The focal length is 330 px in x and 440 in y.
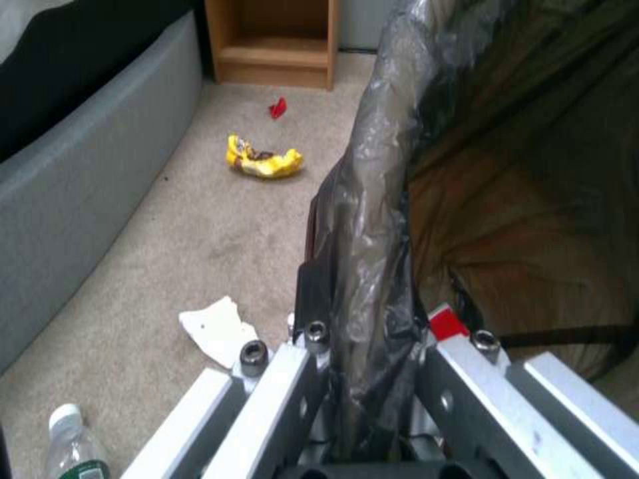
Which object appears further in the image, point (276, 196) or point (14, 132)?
point (276, 196)

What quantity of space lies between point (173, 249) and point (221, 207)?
0.12 m

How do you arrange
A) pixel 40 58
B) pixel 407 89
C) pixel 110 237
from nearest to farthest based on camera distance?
pixel 407 89 → pixel 40 58 → pixel 110 237

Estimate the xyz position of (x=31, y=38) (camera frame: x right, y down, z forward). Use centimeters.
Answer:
(-40.0, -21.8, 44.9)

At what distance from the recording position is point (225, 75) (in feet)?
3.51

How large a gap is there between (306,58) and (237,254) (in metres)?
0.64

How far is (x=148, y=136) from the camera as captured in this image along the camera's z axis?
68.1cm

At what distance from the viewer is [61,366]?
1.500 feet

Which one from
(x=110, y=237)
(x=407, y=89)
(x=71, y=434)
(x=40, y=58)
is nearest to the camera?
(x=407, y=89)

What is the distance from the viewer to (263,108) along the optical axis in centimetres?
95.5

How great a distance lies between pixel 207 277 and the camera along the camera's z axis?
56.5cm

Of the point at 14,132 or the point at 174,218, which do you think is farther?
the point at 174,218

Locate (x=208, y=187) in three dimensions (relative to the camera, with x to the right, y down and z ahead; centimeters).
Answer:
(-24.2, -9.5, 72.0)

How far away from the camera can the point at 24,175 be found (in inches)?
16.92

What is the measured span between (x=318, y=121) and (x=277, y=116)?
0.389 ft

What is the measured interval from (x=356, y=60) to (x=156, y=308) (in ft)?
3.12

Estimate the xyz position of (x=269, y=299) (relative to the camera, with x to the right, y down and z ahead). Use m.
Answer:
(-0.080, 0.067, 0.538)

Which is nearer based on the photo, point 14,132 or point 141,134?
point 14,132

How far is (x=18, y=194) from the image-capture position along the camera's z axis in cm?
42.2

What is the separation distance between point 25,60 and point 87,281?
10.28 inches

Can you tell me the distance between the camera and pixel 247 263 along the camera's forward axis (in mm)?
584

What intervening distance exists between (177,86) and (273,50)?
391 mm

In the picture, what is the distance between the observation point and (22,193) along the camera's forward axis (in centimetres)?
42.6
